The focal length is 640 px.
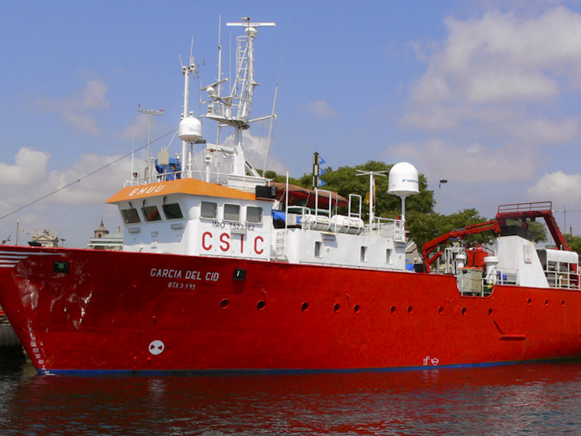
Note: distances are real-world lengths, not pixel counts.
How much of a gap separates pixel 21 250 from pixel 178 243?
15.8ft

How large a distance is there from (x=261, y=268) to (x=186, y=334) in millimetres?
3059

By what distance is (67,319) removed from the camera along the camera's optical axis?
716 inches

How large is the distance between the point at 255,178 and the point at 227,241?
109 inches

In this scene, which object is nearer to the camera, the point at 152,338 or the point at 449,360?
the point at 152,338

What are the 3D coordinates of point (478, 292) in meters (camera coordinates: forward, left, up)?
(26.40, -7.67, -3.06)

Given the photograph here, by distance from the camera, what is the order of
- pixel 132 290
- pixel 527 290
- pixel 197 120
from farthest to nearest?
pixel 527 290
pixel 197 120
pixel 132 290

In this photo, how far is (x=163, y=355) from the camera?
62.8 ft

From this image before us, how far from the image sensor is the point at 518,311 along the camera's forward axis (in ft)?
90.4

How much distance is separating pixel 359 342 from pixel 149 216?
27.6 ft

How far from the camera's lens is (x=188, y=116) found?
22732mm

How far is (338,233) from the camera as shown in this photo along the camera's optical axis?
23212 millimetres

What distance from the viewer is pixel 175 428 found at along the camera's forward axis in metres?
14.3

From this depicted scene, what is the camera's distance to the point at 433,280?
2434cm

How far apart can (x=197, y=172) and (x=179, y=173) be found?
1.71 metres

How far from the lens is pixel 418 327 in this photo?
24.0 meters

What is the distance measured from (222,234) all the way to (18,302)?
634 cm

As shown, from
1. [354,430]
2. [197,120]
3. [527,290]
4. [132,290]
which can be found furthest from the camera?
[527,290]

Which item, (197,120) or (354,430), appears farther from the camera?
(197,120)

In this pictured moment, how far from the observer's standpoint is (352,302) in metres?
22.2

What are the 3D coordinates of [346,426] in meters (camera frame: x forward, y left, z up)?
(15.25, -1.31, -4.93)

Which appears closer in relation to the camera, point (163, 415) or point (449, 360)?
point (163, 415)

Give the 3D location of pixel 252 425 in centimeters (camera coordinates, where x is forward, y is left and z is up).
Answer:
(1483, 87, -478)
